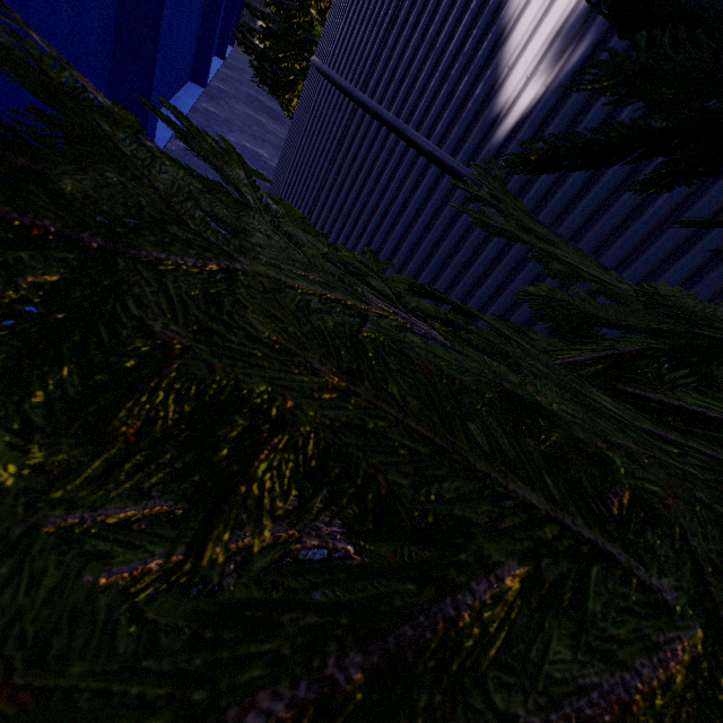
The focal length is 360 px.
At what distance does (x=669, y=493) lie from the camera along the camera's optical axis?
0.63 meters

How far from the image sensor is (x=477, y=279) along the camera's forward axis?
10.5ft

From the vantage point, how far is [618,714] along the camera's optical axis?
1.19 feet

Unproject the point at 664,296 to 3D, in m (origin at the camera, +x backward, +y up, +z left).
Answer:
(-1.72, 0.31, -1.45)

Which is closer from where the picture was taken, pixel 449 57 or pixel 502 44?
pixel 502 44

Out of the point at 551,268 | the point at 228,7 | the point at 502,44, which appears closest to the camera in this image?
the point at 551,268

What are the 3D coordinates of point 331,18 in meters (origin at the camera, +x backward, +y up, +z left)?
(-5.41, 5.13, 0.45)

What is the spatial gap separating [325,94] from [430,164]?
8.54ft

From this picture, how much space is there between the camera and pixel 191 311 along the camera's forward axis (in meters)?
0.49

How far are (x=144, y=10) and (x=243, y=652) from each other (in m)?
7.02

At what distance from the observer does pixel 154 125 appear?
602 cm

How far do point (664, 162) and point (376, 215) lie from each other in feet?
10.9

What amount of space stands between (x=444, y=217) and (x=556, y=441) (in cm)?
314

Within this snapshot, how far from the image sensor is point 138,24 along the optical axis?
4746mm

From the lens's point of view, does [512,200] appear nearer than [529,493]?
No

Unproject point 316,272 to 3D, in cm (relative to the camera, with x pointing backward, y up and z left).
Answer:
(-80, 20, 10)

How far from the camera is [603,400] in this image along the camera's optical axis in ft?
3.79

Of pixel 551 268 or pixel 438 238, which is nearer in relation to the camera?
pixel 551 268

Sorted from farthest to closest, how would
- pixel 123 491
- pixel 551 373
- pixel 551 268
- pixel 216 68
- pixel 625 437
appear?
pixel 216 68 > pixel 551 268 > pixel 551 373 > pixel 625 437 > pixel 123 491

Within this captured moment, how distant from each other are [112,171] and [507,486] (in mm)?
763

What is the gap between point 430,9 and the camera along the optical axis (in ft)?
11.0

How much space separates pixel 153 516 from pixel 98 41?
20.6 ft

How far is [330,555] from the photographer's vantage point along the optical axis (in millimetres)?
599
